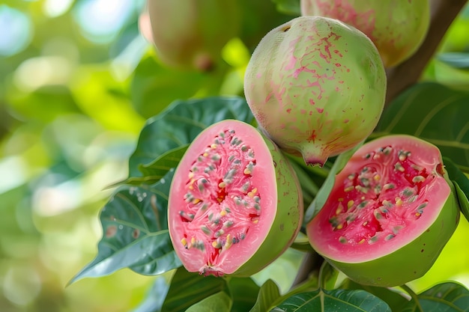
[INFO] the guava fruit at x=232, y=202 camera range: 44.2 centimetres
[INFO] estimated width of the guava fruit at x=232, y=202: 6.6 centimetres
